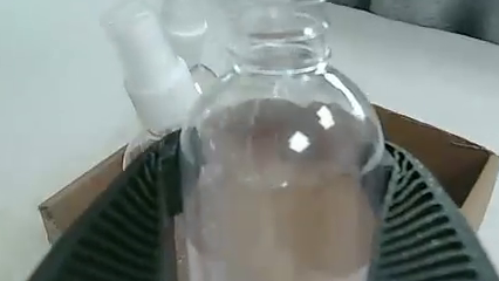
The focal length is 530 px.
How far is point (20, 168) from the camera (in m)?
0.333
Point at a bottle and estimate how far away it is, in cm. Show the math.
Pixel: (281, 142)
Edges: (183, 174), (364, 174)
Apparent span = 364 - 183 = 181 px
Physical span ≈ 4.1 cm
Distance from the camera = focal length × physical span / apparent span = 530 × 4.1 / 181 = 12.0 cm
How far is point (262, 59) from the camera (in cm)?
11.5
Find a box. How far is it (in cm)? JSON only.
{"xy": [464, 165], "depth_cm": 27.6}
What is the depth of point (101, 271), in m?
0.087
